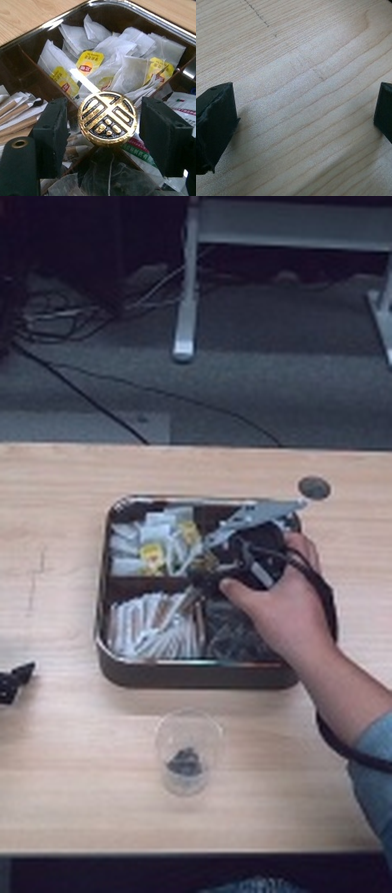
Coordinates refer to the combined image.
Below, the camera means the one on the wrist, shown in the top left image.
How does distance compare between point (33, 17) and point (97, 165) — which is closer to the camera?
point (97, 165)

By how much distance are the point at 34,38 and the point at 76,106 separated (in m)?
0.095

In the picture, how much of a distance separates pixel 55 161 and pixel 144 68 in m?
0.125

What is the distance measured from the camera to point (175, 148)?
70 mm

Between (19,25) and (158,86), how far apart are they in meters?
0.246

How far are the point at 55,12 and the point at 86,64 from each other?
7.07 inches

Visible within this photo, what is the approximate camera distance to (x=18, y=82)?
0.186 metres

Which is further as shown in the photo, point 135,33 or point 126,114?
point 135,33

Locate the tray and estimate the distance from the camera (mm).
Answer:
(177, 31), 174 mm

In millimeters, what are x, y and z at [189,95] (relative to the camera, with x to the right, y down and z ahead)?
(91, -2, 181)

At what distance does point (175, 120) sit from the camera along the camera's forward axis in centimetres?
7.4

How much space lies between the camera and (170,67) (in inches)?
6.60

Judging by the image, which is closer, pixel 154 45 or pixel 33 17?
pixel 154 45

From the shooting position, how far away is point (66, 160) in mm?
114

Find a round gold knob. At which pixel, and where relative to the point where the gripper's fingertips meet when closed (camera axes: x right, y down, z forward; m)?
[108,118], offset (0.002, 0.004, -0.021)

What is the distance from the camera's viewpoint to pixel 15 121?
14.1 cm

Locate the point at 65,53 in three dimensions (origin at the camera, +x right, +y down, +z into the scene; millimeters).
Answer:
(-34, -46, 183)

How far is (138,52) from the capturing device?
17.6cm

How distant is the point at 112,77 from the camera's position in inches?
6.09
